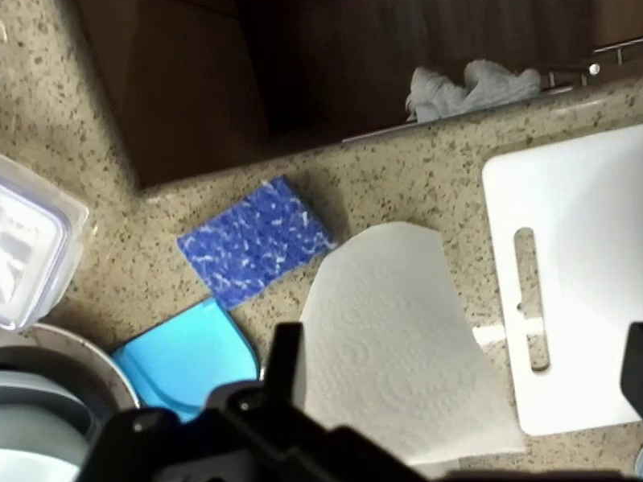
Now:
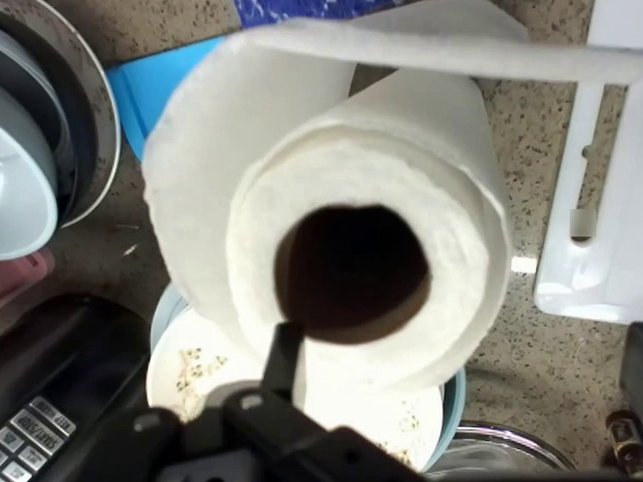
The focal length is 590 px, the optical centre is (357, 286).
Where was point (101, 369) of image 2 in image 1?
out of view
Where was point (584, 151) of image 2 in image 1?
[519, 306]
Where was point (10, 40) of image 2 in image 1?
[37, 376]
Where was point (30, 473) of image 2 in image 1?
out of view
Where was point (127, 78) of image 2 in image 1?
[131, 353]
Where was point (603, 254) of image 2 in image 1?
[563, 377]
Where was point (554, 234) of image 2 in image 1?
[517, 373]
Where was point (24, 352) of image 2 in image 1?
out of view
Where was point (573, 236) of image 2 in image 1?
[533, 368]
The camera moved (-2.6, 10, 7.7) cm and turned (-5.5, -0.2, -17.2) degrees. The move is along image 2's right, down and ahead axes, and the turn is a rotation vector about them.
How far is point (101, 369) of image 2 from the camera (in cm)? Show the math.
In image 1: out of view, so can't triangulate
Depth ≈ 38.4 cm
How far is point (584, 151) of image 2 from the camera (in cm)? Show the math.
In image 1: (519, 306)
Lens distortion: small
Corrected for the turn = (519, 306) rotated by (5.5, 0.2, 17.2) degrees = (516, 297)
Shift in y = 297 - 151 = 146 px
Pixels from centre = 297 - 286 = 11 px
Depth = (focal length · move down - pixels from centre · move ahead) / shift = (590 · 10 - 11 · 7.7) / 146 = (5900 - 84.7) / 146 = 5815.3 / 146 = 39.8 cm
